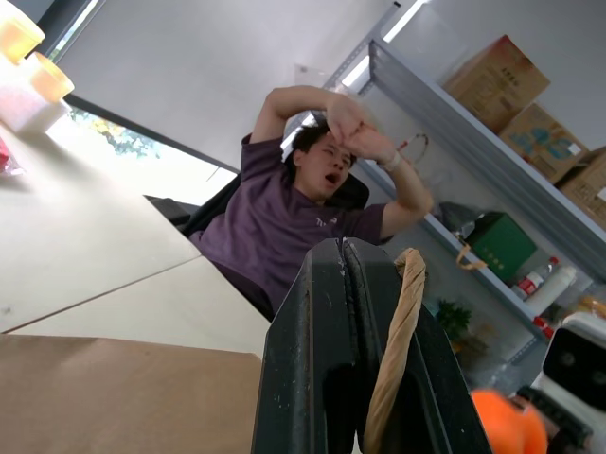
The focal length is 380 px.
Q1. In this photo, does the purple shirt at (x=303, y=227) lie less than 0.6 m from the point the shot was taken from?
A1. Nope.

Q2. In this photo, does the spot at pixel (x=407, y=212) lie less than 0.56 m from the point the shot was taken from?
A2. Nope.

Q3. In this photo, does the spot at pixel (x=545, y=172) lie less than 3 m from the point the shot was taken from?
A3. Yep.

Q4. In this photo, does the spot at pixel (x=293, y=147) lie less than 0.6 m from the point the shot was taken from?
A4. Nope.

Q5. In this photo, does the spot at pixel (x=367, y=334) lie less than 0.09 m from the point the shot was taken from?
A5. Yep.

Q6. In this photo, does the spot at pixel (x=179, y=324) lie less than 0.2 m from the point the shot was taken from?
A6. Nope.

